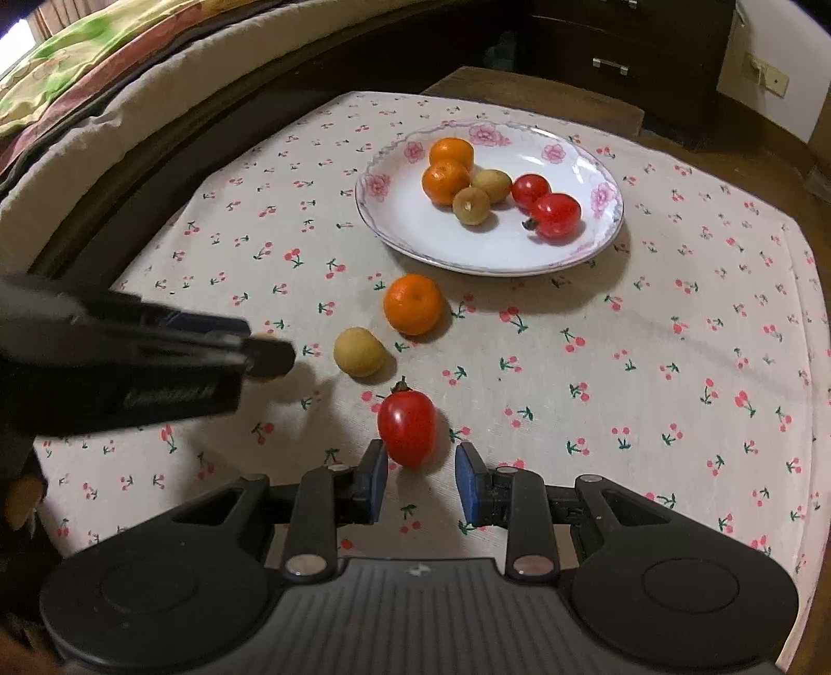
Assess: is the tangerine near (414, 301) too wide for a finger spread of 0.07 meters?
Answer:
no
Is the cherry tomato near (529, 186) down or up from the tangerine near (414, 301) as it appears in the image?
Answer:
up
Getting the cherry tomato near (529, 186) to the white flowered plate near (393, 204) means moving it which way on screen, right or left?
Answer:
left
